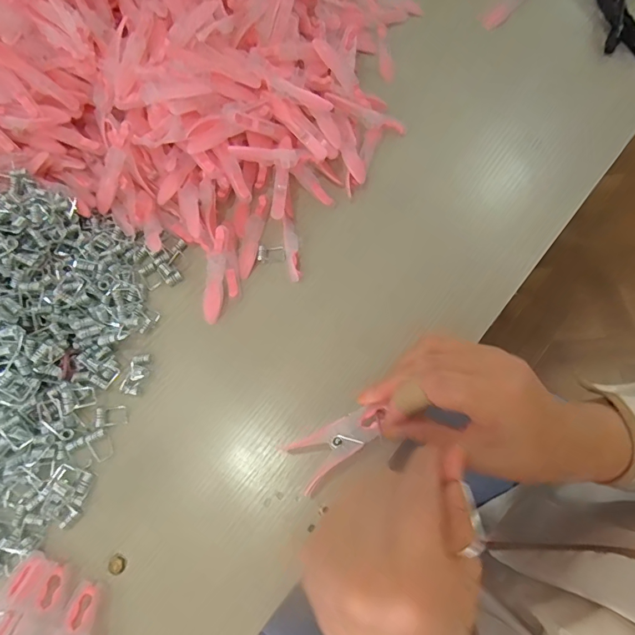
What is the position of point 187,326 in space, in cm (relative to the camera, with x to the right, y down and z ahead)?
(-10.4, 0.7, 33.6)

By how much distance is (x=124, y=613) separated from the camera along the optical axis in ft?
0.85

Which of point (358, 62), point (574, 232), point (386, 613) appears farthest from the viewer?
point (574, 232)

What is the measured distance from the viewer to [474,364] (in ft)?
0.79

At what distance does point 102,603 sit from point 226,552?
78mm

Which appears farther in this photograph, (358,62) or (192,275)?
(358,62)

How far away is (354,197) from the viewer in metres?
0.36

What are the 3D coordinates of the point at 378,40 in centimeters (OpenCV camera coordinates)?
(6.3, -28.9, 43.9)

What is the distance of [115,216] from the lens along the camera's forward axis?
0.36 m

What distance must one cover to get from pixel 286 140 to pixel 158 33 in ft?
0.47

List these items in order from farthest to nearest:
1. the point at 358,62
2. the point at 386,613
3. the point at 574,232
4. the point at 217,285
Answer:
the point at 574,232 → the point at 358,62 → the point at 217,285 → the point at 386,613

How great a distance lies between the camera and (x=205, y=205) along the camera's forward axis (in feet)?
1.17

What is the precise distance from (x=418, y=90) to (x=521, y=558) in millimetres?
543

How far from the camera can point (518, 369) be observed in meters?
0.24

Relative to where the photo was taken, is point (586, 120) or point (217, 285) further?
point (586, 120)

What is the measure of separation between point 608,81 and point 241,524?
1.720 ft

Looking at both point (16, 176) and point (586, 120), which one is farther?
point (586, 120)

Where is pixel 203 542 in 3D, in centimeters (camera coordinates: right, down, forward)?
(-7.6, 15.0, 28.1)

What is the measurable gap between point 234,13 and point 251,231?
207 millimetres

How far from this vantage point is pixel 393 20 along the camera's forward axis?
1.488 ft

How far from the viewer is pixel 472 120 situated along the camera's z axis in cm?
55.1

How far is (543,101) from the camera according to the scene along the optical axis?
47.8 cm

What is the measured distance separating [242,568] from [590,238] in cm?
112.7
